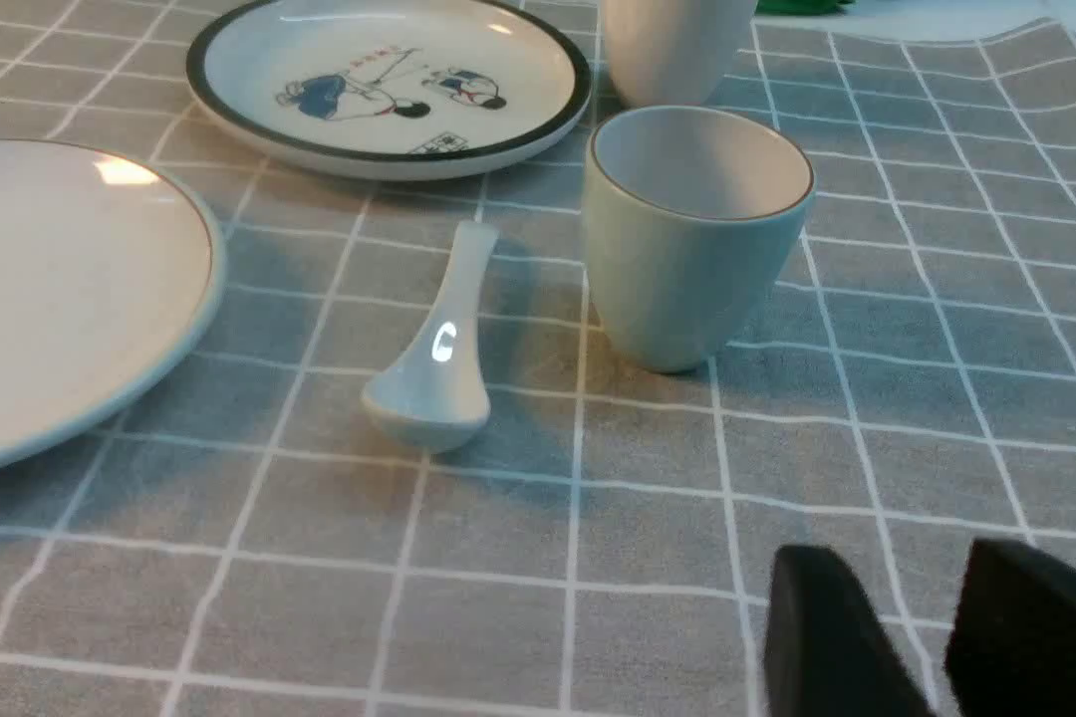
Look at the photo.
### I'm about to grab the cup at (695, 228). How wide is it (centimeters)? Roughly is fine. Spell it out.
seven centimetres

